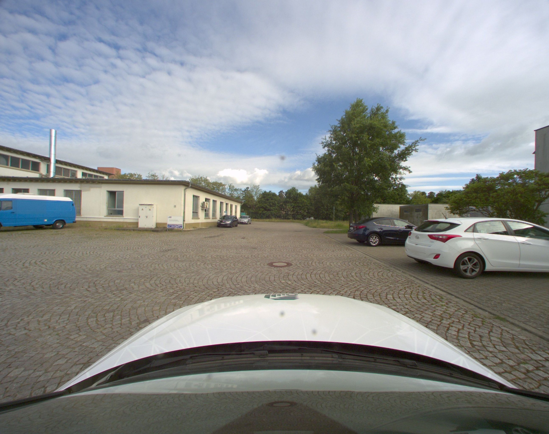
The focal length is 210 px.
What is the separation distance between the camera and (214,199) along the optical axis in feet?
85.3

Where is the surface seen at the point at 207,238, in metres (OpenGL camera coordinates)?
(-4.32, -1.38, -12.57)

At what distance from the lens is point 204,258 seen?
23.6ft

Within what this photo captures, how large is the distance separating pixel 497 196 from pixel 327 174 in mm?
9864

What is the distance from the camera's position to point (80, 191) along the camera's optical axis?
720 inches

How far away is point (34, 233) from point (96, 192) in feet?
22.7

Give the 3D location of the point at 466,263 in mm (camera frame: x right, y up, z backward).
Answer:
(4531, -1136, -4945)

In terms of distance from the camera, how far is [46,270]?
5.42 m

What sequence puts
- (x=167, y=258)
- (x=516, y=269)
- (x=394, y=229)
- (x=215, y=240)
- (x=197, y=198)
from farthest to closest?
(x=197, y=198), (x=215, y=240), (x=394, y=229), (x=167, y=258), (x=516, y=269)

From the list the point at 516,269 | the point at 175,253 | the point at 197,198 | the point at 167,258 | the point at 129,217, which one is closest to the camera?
the point at 516,269

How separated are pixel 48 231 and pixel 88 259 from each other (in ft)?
37.5

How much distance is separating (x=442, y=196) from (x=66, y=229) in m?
86.0

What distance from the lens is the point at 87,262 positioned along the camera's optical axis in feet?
21.3

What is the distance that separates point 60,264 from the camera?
239 inches

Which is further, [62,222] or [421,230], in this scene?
[62,222]

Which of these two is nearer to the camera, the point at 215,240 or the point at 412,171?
the point at 215,240

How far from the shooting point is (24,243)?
359 inches

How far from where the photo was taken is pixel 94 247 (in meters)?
8.89

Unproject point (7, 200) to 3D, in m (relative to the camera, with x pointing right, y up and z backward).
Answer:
(-16.82, 0.94, -12.77)

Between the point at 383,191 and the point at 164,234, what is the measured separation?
17045 millimetres

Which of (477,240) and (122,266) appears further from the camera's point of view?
(122,266)

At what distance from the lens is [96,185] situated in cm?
1831

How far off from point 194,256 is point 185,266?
1364 millimetres
